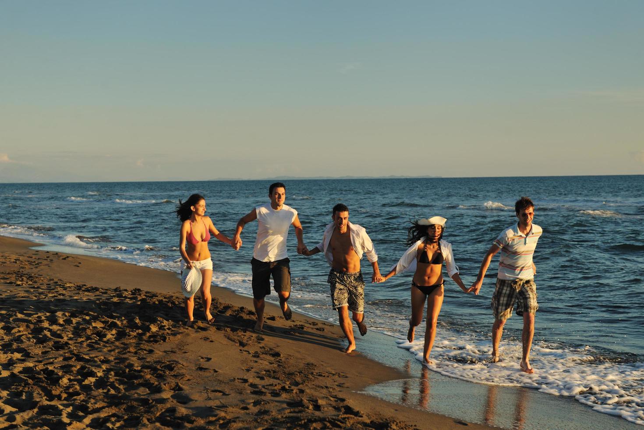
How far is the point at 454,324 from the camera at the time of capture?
8.43 meters

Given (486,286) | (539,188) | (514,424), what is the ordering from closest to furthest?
(514,424) → (486,286) → (539,188)

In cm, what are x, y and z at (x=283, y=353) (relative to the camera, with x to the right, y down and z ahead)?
(-45, 162, 604)

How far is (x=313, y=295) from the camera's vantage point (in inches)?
416

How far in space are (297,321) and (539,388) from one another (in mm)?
3535

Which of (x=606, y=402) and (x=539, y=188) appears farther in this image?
(x=539, y=188)

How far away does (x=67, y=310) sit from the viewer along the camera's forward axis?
684 centimetres

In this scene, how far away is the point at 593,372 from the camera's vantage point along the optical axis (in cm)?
614

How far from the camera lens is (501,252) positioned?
6.27 metres

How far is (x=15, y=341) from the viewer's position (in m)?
5.48

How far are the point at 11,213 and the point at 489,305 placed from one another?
35.6 m

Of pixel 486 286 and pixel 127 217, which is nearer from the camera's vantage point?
pixel 486 286

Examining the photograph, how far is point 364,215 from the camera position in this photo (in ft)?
110

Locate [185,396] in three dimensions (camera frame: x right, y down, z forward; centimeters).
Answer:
(-114, 153, 436)

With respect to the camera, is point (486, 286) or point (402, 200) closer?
point (486, 286)

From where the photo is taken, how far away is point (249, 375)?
5.07 metres

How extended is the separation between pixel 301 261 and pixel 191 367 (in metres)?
9.85

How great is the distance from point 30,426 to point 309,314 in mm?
5391

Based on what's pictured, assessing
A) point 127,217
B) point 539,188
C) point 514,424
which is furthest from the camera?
point 539,188

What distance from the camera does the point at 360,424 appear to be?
13.1ft

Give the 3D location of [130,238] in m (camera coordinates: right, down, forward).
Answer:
(-7.78, 0.95, 21.06)

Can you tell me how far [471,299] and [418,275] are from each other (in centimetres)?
440

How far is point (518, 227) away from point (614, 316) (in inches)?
164
